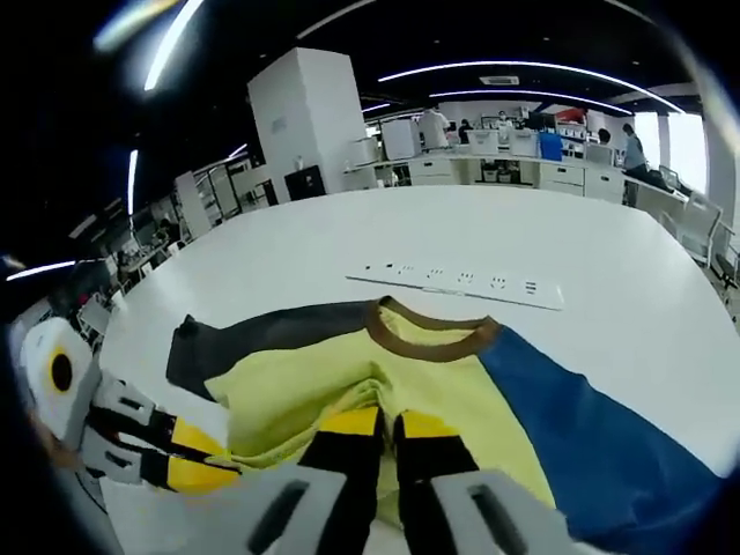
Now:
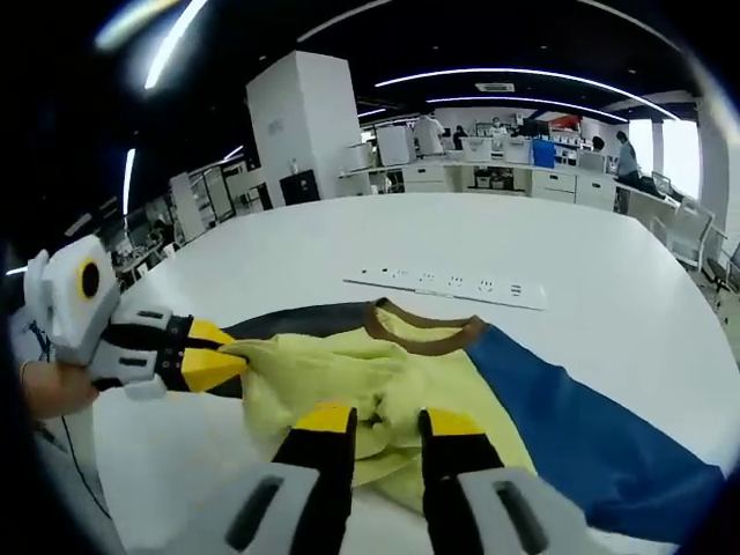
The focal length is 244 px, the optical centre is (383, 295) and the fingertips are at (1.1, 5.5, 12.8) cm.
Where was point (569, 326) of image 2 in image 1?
[588, 327]
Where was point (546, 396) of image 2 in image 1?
[565, 406]
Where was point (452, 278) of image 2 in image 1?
[462, 274]
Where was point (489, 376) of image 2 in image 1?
[503, 384]
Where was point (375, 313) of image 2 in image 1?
[378, 313]
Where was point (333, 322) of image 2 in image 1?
[334, 323]
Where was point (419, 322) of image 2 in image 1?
[427, 323]
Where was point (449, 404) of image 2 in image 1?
[456, 413]
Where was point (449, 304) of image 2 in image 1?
[459, 303]
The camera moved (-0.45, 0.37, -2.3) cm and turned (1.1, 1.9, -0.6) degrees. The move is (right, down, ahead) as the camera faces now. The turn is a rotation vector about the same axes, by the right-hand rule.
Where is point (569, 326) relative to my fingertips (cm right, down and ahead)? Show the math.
Same point in image 1: (588, 327)
Lens distortion: too large to triangulate
Estimated depth ≈ 22.0 cm
Right of the camera ≈ 21.4 cm
Down from the camera ≈ 3.6 cm
Offset = (right, down, depth) - fingertips = (21.4, 3.6, 22.0) - (1.1, 5.5, 12.8) = (20.3, -1.9, 9.2) cm
Between the fingers? no
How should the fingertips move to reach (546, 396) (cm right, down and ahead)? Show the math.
Same point in image 1: (565, 406)
Lens distortion: too large to triangulate
Estimated depth ≈ 16.2 cm
Right of the camera ≈ 13.9 cm
Down from the camera ≈ 8.6 cm
Offset = (right, down, depth) - fingertips = (13.9, 8.6, 16.2) - (1.1, 5.5, 12.8) = (12.8, 3.1, 3.4) cm
Between the fingers? no
